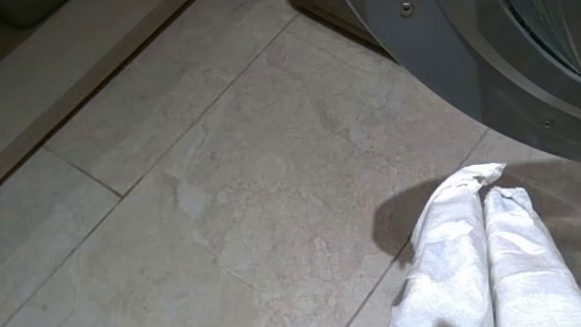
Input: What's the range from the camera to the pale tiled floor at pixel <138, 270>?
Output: 82.3 cm.
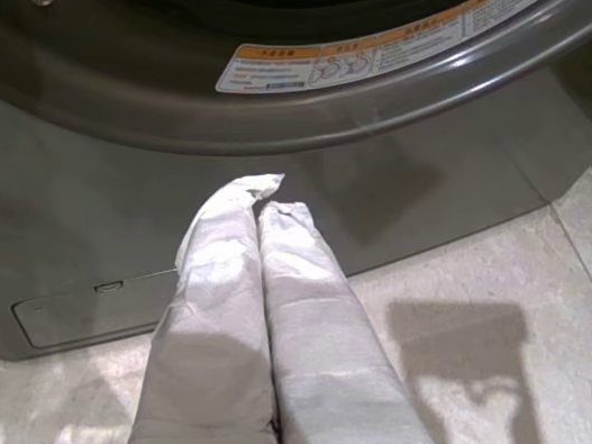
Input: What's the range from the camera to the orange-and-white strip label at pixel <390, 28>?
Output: 51.3 cm.
